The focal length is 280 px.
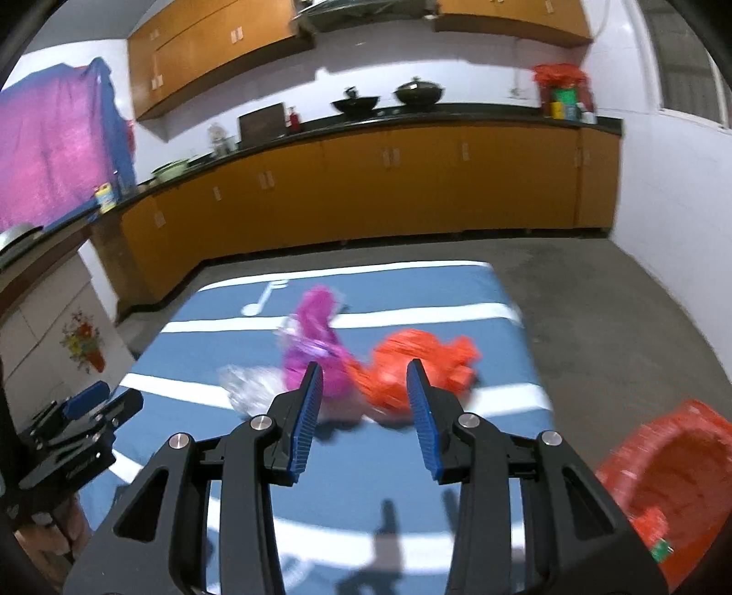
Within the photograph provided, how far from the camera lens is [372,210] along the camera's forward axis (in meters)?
1.587

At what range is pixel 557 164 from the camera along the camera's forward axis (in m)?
1.238

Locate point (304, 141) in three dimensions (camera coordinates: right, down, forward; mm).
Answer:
(-353, -889, 1392)

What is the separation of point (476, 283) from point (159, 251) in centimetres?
189.8

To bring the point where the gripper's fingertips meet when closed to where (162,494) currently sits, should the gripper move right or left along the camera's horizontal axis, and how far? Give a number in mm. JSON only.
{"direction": "left", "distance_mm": 51}

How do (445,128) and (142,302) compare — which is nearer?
(445,128)

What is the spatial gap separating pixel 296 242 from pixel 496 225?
1255 millimetres

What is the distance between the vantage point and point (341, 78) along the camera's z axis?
1560 mm

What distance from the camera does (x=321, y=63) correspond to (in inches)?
59.01

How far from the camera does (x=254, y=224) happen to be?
171.7 cm

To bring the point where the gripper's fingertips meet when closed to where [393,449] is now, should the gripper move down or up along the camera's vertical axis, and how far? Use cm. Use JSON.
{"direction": "down", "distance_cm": 8.7}

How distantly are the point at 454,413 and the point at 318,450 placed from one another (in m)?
0.180

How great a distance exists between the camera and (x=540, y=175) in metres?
1.304

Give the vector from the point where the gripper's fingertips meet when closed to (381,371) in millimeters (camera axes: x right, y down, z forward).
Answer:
(11, 23, 94)

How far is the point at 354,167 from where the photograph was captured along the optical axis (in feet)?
4.772

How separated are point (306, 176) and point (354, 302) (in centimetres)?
136.7

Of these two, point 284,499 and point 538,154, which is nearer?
point 284,499

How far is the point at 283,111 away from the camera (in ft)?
5.592

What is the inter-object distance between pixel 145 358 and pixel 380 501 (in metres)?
0.420

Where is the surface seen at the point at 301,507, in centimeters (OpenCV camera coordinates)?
(-5.0, 16.2, 17.0)

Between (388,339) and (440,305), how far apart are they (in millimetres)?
136

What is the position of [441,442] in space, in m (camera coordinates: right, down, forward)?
(0.020, 0.039, 0.066)

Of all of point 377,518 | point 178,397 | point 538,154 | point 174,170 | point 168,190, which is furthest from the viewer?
point 174,170

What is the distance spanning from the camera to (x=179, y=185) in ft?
5.182

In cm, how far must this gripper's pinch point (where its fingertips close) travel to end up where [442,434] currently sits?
6.4

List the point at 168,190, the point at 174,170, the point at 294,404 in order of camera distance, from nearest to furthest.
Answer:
1. the point at 294,404
2. the point at 168,190
3. the point at 174,170

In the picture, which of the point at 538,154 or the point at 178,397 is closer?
the point at 178,397
